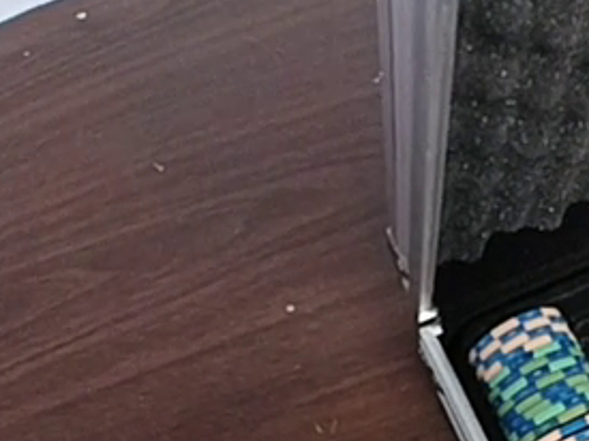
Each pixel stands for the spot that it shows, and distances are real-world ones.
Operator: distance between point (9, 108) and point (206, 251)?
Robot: About 0.182m.
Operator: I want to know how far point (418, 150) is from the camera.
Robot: About 0.165m.
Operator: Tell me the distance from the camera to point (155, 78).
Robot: About 0.406m.
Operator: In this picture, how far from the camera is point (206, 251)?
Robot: About 0.333m.
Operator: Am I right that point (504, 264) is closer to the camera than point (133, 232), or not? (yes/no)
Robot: Yes.
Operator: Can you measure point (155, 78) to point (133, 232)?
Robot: About 0.105m.
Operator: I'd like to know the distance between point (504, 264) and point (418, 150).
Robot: About 0.108m.
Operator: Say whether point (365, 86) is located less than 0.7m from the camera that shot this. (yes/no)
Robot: Yes.
